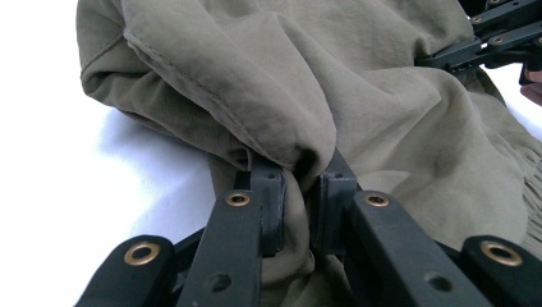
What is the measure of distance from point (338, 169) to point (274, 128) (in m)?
0.023

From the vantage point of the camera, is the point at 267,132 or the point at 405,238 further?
the point at 267,132

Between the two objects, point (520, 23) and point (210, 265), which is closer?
point (210, 265)

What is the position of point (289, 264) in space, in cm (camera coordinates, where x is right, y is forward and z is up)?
(0.6, 8.7, -3.5)

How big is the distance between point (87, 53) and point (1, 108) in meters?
0.049

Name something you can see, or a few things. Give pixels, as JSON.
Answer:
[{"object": "olive cloth", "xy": [357, 96]}]

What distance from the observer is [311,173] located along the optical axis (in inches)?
3.41

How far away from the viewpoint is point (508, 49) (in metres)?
0.192

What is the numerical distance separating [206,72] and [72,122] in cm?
8.5

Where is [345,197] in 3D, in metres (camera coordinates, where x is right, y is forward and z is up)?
(0.021, 0.078, -0.012)

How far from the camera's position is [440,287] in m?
0.050

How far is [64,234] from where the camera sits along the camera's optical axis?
0.104 m

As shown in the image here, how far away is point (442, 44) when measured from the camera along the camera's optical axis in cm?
20.5

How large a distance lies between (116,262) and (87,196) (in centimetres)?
7.2

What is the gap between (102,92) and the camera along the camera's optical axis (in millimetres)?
106

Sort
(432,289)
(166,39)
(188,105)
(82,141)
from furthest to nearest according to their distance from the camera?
(82,141)
(188,105)
(166,39)
(432,289)

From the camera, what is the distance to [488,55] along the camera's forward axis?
19.8 centimetres

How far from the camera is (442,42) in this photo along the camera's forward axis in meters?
0.205
